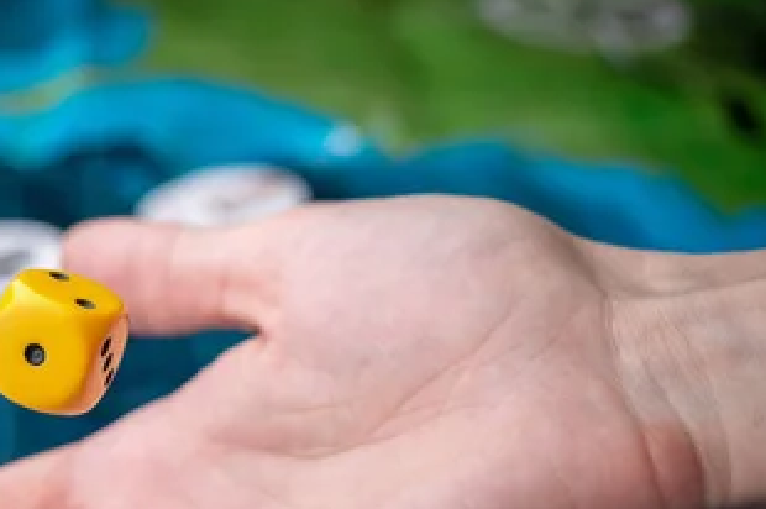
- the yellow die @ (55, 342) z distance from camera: 28.7 cm.
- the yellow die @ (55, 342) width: 1.7 cm.
